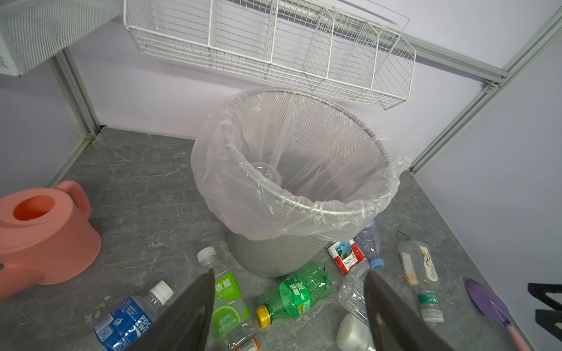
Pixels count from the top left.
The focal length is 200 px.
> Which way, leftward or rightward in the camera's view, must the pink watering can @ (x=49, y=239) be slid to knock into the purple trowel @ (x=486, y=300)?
Rightward.
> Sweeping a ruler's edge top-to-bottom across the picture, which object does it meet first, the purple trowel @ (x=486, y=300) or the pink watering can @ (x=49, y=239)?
The pink watering can.
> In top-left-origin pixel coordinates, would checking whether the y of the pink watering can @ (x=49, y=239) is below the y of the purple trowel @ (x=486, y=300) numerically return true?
Yes.
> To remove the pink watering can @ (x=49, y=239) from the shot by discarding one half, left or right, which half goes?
Left.
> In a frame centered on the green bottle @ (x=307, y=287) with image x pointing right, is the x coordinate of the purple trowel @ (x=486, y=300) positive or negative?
Positive.
